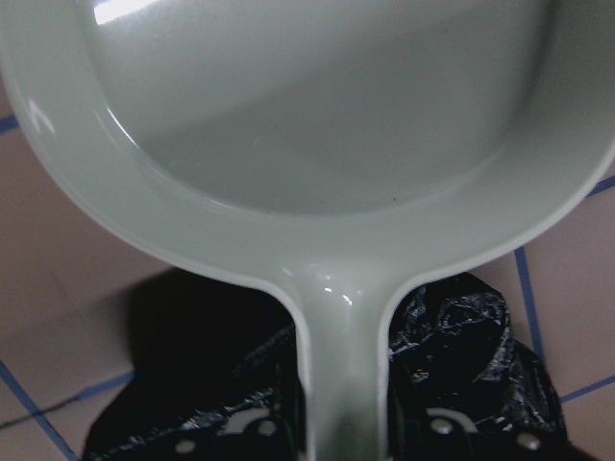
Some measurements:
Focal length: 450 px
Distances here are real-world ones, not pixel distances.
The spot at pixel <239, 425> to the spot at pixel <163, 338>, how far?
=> Close to 31 centimetres.
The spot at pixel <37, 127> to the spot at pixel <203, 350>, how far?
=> Close to 29 centimetres.
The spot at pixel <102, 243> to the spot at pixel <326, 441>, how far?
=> Close to 29 centimetres.
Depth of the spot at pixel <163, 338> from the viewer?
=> 40 centimetres from the camera.
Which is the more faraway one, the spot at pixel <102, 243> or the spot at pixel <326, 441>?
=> That would be the spot at pixel <102, 243>.
